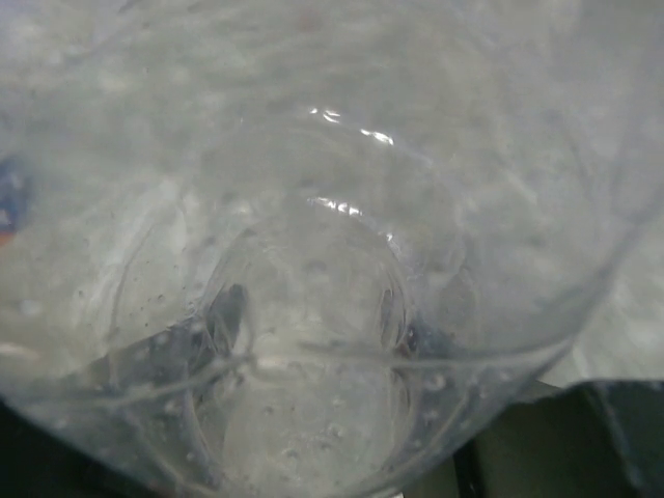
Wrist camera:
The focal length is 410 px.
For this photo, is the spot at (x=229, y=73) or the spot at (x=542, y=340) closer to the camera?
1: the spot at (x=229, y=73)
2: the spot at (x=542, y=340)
2

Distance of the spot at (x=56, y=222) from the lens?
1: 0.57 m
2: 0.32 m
2

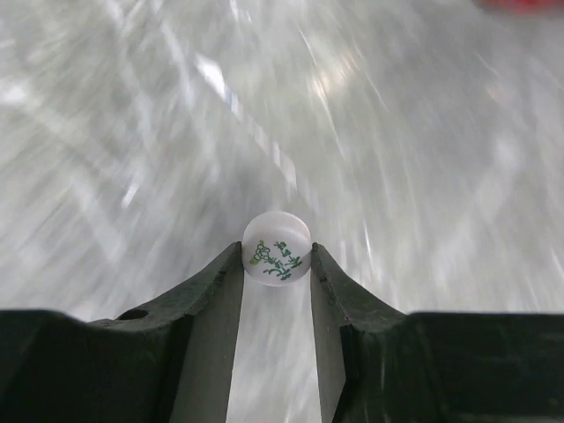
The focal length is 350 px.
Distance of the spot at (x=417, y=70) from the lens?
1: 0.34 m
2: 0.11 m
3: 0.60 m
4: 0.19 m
4

